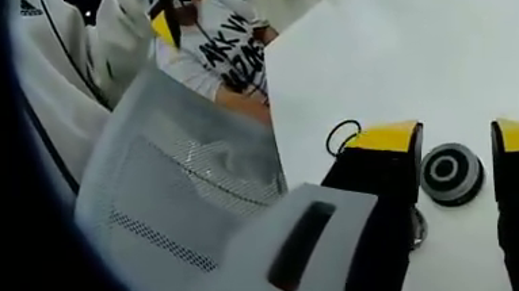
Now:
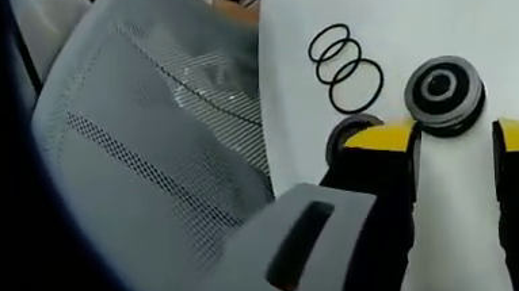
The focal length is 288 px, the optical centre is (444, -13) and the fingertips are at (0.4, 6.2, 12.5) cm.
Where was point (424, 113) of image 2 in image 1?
[433, 189]
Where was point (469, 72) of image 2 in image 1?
[468, 156]
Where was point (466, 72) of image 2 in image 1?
[466, 156]
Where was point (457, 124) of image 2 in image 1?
[460, 198]
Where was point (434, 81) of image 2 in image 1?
[439, 166]
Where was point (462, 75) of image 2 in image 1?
[462, 159]
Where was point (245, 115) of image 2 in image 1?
[263, 200]
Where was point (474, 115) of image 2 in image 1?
[475, 189]
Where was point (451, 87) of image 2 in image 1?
[454, 169]
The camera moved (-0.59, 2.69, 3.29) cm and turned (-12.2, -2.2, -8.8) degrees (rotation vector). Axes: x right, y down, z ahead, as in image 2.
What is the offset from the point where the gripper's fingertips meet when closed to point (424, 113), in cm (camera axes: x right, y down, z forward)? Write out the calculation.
In image 1: (433, 189)
Lens distortion: too large to triangulate
Depth by eye ≈ 13.4 cm
Right of the camera ≈ -1.0 cm
Down from the camera ≈ 6.3 cm
Offset = (right, down, depth) − fingertips = (-1.0, 6.3, 13.4) − (0.4, 6.2, 12.5) = (-1.4, 0.1, 0.9) cm
If I closed now, would that point be between the fingertips? maybe
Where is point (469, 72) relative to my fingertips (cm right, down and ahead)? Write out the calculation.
In image 1: (468, 156)
Lens distortion: too large to triangulate
Depth by eye ≈ 14.3 cm
Right of the camera ≈ 1.3 cm
Down from the camera ≈ 4.4 cm
Offset = (right, down, depth) − fingertips = (1.3, 4.4, 14.3) − (0.4, 6.2, 12.5) = (0.9, -1.8, 1.8) cm
If I closed now, would that point be between the fingertips? no
